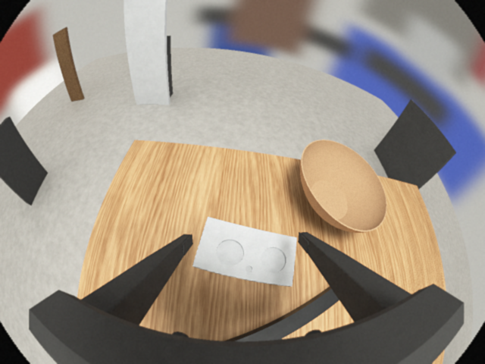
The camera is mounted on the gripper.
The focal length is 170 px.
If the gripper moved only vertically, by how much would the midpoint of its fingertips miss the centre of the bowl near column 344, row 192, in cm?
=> 16.2
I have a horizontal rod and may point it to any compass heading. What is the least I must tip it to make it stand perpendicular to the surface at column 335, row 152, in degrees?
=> 28
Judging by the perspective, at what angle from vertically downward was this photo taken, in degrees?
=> 36
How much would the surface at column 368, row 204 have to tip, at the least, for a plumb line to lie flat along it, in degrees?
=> 38
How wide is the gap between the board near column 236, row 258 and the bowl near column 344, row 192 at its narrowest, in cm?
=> 3.9
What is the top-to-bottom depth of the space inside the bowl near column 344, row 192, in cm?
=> 5.4
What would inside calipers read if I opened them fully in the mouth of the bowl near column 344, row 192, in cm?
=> 15.0
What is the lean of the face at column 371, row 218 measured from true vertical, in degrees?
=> 32
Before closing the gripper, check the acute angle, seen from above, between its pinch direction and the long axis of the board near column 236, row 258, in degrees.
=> 12
